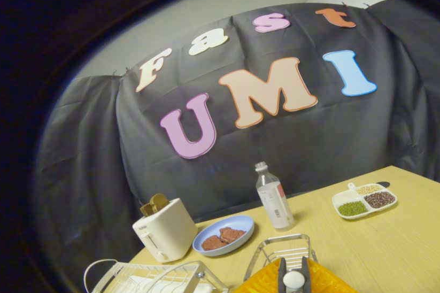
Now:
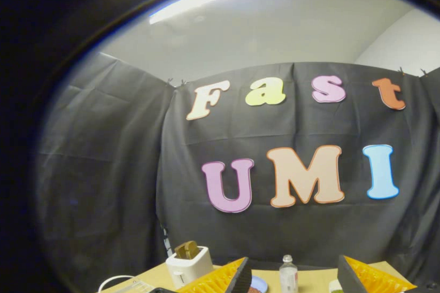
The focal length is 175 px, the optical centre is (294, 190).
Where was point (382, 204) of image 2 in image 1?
[363, 100]
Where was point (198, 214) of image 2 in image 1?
[168, 172]
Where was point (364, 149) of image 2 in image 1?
[324, 56]
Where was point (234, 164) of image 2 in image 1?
[189, 104]
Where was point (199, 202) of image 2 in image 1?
[167, 160]
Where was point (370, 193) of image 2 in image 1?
[345, 91]
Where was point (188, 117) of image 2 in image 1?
[137, 89]
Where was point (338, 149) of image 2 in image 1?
[295, 59]
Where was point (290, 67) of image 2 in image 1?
[228, 19]
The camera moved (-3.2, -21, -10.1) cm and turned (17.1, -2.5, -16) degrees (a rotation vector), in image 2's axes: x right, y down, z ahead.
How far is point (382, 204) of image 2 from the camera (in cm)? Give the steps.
Match in image 1: (363, 100)
Lens distortion: too large to triangulate
Depth ≈ 80.1 cm
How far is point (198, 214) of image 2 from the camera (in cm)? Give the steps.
Match in image 1: (168, 172)
Lens distortion: too large to triangulate
Depth ≈ 87.6 cm
